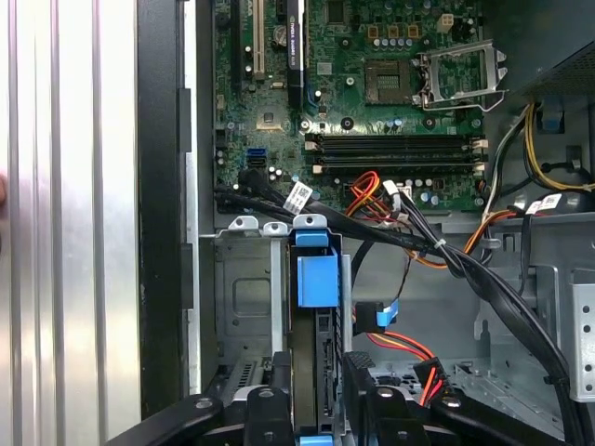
Measure the surface at <482, 359> to the disk at <312, 358>, straight line. Round it. 23cm
the depth at the disk at <312, 358>? Round it. 19cm
Estimate the camera's range to the motherboard at <372, 84>. Round it. 33cm
please estimate depth for the surface at <548, 394>
Round it. 26cm
21cm: is the surface at <482, 359> farther than that from the camera? Reply YES or NO. YES
Looking at this photo, what's the depth of the surface at <371, 49>? Round it. 34cm
